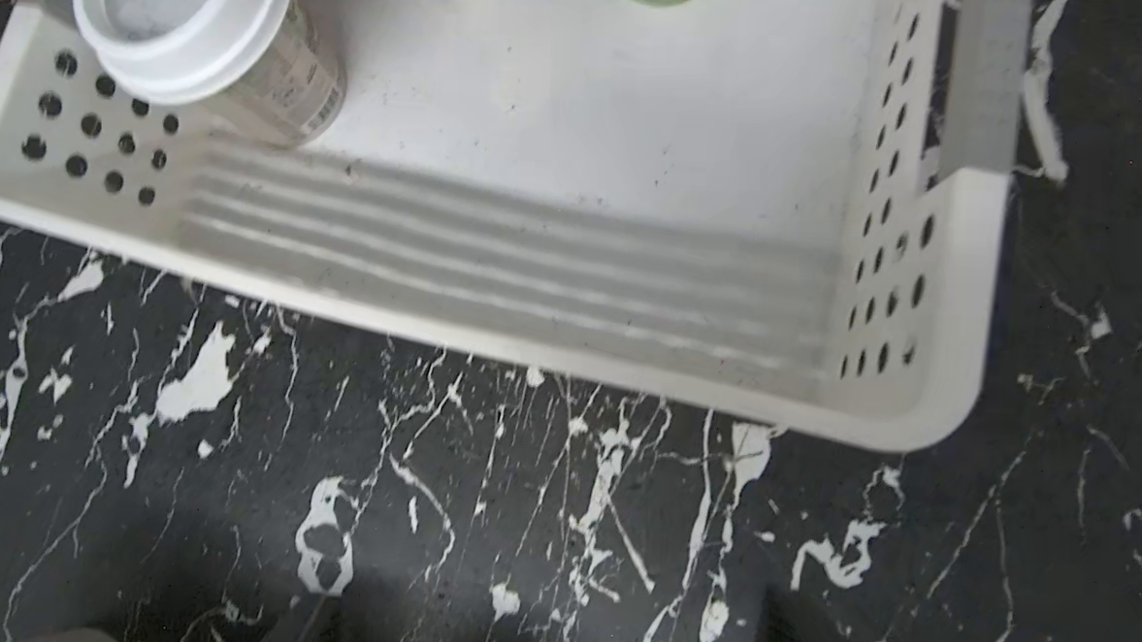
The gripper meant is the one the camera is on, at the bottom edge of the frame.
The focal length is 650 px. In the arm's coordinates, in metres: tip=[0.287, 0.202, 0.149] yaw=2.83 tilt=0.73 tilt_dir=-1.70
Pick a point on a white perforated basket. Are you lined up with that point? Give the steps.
White perforated basket: at (630, 194)
Going straight down, the gripper lands at: (623, 511)
Offset right in the image: about 0.005 m
Offset up in the image: about 0.109 m
Image right, in the arm's axes = (cos(yaw), sin(yaw)) = (cos(2.83), sin(2.83)) = (-0.952, 0.307)
Image up, in the arm's axes = (-sin(yaw), cos(yaw)) = (-0.307, -0.952)
Move = offset right * image right + offset up * image up = 0.005 * (-0.952, 0.307) + 0.109 * (-0.307, -0.952) = (-0.038, -0.102) m
Goal = tip + move = (0.287, 0.202) + (-0.038, -0.102) = (0.249, 0.100) m
Length of the move = sqrt((-0.038)^2 + (-0.102)^2) = 0.109 m
Lined up (within 0.02 m)? 0.109 >= 0.02, so no
